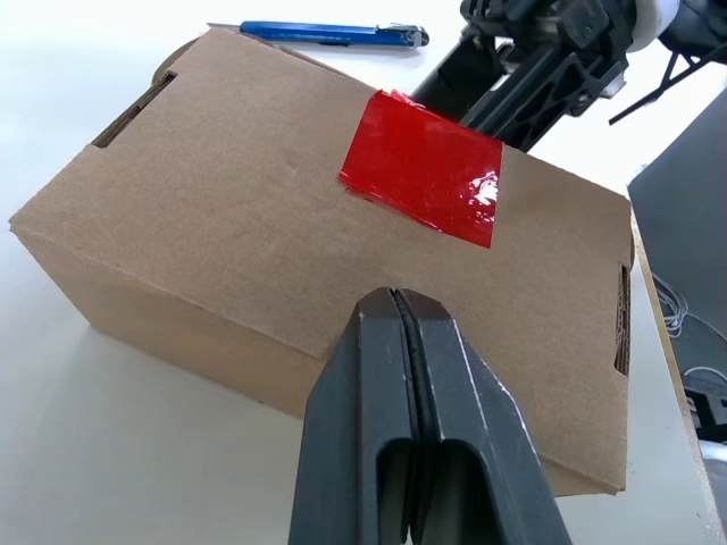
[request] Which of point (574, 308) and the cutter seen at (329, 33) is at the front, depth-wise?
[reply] point (574, 308)
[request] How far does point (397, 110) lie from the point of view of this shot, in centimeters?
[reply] 13.5 cm
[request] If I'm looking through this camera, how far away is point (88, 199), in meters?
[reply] 0.097 m
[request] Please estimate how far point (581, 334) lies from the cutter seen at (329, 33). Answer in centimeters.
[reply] 24.1 cm
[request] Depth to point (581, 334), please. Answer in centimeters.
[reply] 11.2 cm
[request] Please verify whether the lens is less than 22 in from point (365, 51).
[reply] yes
